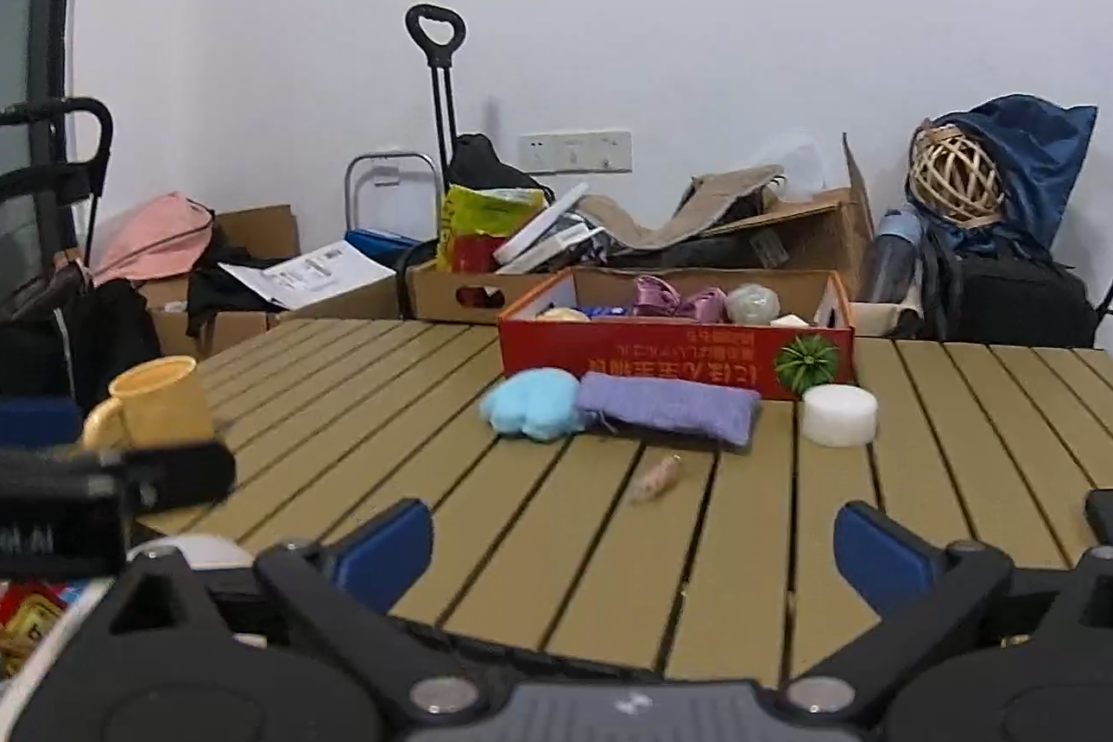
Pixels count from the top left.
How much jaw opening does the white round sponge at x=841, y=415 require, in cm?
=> 6.1cm
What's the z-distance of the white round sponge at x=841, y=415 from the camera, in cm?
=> 46.1cm
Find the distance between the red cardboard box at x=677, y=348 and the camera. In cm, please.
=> 55.2cm
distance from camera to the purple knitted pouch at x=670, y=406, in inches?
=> 19.0in
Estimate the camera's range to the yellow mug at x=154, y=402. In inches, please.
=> 17.1in
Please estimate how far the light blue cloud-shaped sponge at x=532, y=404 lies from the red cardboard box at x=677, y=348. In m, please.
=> 0.136m
